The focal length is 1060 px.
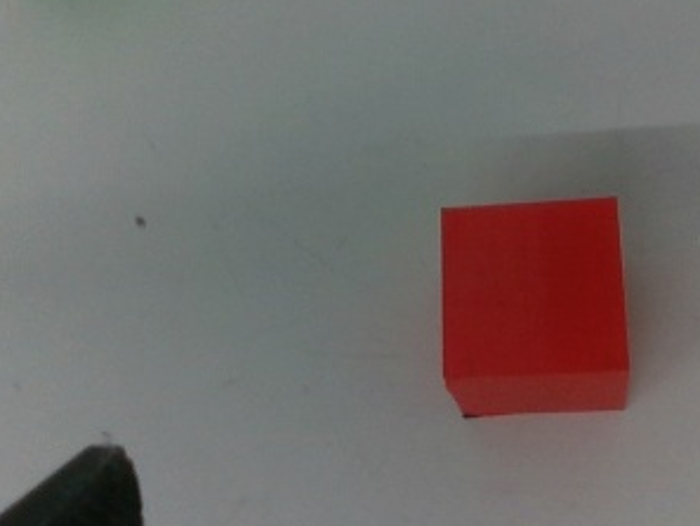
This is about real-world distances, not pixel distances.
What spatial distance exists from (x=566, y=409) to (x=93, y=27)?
0.747 feet

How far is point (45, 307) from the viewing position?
373 mm

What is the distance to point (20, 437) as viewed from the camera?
359 millimetres

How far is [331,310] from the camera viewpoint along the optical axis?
0.352 meters

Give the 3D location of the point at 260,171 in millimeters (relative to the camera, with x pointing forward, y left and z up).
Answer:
(374, 31, 32)

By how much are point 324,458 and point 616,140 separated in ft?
0.465

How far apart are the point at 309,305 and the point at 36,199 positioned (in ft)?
0.361

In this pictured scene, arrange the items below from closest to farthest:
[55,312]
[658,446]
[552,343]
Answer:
[552,343], [658,446], [55,312]

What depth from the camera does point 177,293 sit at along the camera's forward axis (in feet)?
1.199

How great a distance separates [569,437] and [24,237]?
201 millimetres

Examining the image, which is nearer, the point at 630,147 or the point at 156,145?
the point at 630,147

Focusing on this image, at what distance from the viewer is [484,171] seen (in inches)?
14.07

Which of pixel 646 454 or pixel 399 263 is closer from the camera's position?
pixel 646 454

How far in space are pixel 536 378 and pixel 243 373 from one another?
0.107 m

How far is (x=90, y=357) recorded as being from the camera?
364mm

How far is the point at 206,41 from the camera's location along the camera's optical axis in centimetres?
39.6

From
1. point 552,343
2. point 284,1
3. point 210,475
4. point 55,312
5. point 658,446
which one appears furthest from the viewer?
point 284,1

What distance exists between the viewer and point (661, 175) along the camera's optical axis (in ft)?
1.131

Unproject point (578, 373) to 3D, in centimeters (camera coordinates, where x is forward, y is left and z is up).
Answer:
(28.1, -6.1, -2.9)

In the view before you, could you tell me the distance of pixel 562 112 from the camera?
0.359 m

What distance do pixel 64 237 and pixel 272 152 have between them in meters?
0.078

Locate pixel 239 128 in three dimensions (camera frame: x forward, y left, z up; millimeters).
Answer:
(382, 39, 48)

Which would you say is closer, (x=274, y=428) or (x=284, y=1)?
(x=274, y=428)
